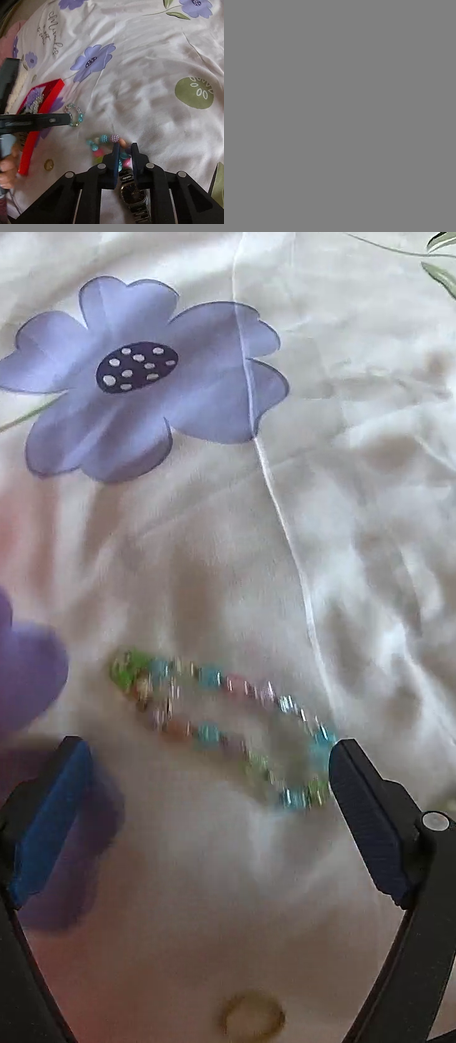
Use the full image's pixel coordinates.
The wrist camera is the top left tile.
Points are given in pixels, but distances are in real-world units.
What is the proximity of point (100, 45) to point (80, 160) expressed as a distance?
349 millimetres

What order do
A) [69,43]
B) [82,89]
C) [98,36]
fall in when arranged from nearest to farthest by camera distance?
[82,89] < [98,36] < [69,43]

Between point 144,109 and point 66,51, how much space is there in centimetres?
41.8

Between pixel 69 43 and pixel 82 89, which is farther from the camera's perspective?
pixel 69 43

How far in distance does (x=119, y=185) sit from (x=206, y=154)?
0.362 ft

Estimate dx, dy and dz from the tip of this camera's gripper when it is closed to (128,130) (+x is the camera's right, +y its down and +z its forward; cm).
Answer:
(0.5, -2.0, 0.9)

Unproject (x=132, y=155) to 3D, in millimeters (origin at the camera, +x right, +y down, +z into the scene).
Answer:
(19, 43, 96)

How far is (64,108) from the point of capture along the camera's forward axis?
23.6 centimetres

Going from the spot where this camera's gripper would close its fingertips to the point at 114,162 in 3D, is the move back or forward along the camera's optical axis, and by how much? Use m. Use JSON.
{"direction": "back", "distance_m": 0.041}

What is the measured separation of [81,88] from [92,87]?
0.042 metres

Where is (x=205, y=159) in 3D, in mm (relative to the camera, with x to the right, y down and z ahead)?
(107, 54, 77)

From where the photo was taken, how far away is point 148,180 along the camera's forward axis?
62mm

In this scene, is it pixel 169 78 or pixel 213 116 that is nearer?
pixel 213 116

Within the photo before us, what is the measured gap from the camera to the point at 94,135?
0.496 feet

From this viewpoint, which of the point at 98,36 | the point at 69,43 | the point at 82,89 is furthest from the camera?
the point at 69,43

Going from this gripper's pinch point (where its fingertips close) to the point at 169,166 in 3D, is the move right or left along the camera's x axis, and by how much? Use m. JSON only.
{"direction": "right", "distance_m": 0.045}

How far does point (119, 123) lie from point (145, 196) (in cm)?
10.1

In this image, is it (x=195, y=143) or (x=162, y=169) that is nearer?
(x=162, y=169)

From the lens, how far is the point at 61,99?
27.3cm

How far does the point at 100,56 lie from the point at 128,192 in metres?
0.327

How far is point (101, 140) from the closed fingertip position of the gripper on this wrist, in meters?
0.035

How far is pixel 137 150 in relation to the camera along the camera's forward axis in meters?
0.100

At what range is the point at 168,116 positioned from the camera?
0.123 m

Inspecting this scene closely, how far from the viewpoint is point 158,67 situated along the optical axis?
0.181 m

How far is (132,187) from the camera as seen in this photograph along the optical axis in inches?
3.59

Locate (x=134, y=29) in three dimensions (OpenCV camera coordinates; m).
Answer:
(0.067, -0.289, 0.280)

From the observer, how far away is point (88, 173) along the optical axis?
0.069 m
